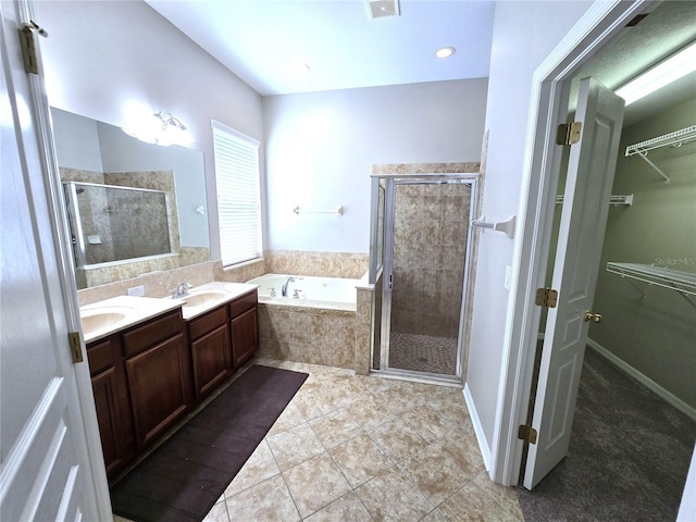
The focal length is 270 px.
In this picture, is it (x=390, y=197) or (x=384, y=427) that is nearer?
(x=384, y=427)

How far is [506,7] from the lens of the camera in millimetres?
1673

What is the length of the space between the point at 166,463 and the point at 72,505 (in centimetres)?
113

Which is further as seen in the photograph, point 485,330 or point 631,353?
point 631,353

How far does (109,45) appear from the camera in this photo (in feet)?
6.03

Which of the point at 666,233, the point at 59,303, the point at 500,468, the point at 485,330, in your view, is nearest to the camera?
the point at 59,303

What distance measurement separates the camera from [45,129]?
0.75 m

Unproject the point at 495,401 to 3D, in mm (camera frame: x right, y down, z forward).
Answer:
(890, 850, 1614)

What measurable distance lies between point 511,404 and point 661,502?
0.95 meters

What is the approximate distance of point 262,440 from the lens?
1.83m

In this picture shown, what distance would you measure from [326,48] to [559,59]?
217 cm

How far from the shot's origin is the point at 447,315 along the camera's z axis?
3.22 metres

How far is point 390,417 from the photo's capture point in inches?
81.4

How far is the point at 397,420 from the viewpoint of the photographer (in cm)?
204

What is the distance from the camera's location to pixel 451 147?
125 inches

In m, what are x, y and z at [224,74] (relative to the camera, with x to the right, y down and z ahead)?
(-1.32, -2.00, 2.87)

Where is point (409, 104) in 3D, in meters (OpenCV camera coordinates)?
(0.74, -1.87, 3.21)

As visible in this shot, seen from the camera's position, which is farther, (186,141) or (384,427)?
(186,141)

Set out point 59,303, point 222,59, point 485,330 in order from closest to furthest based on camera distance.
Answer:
point 59,303 < point 485,330 < point 222,59

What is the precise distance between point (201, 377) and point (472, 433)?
208 centimetres

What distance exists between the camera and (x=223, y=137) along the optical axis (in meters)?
2.96

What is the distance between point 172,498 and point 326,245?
9.19ft

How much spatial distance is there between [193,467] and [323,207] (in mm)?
2883
